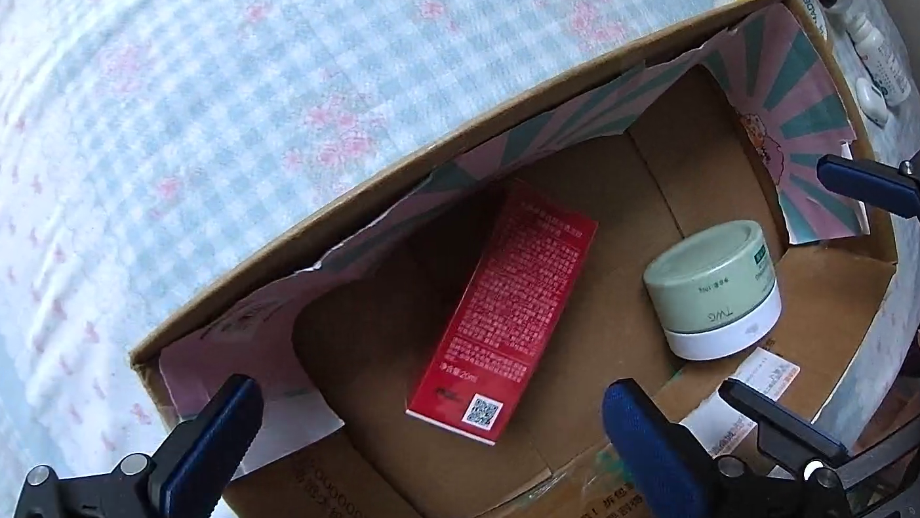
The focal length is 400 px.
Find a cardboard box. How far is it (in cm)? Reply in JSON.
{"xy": [359, 510], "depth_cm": 14.8}
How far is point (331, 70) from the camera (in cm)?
18.5
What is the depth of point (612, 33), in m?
0.194
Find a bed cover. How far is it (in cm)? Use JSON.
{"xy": [202, 50], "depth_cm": 17.9}
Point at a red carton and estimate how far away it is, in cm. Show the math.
Location: (472, 385)
Endpoints: (450, 430), (557, 207)
Size in pixels = √((557 - 450)² + (430 - 207)²) = 247 px
Real size ≈ 9.9 cm
Distance = focal length · real size / size in pixels = 400 · 9.9 / 247 = 16.0 cm
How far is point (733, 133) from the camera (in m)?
0.197
